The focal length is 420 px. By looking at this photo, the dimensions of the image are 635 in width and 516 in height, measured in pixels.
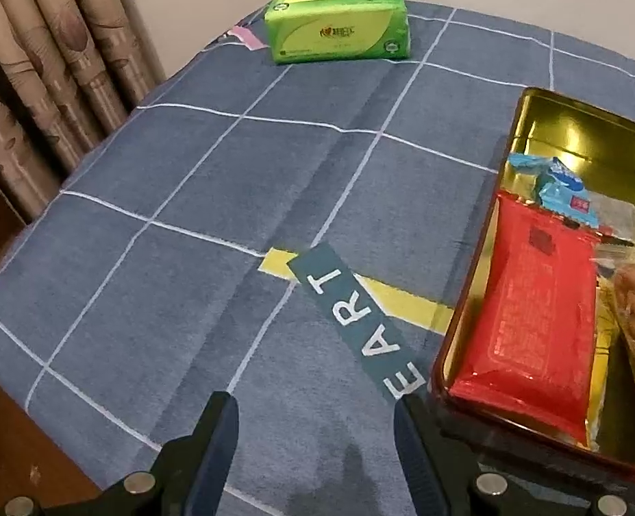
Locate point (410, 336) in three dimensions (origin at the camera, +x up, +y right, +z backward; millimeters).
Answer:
(-40, 48, -209)

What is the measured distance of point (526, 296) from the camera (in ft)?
0.507

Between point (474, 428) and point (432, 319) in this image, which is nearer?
point (474, 428)

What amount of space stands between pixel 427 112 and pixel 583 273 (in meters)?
0.197

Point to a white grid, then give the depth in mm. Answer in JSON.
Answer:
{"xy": [253, 173], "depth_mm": 295}

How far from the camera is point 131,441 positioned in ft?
0.622

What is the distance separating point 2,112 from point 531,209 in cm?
75.1

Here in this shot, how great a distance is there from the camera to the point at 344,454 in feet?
0.580

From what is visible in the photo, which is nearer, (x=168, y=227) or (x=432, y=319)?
(x=432, y=319)

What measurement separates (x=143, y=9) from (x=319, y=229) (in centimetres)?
71.8

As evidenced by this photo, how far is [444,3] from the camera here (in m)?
0.453

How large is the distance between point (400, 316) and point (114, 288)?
0.179 meters

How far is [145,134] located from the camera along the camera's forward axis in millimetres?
351

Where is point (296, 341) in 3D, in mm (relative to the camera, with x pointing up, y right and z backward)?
(-43, -11, -213)

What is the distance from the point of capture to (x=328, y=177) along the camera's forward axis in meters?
0.281

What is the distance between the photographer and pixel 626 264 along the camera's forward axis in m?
0.157

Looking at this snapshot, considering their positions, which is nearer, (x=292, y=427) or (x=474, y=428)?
(x=474, y=428)

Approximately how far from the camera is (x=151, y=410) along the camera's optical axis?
0.654 feet
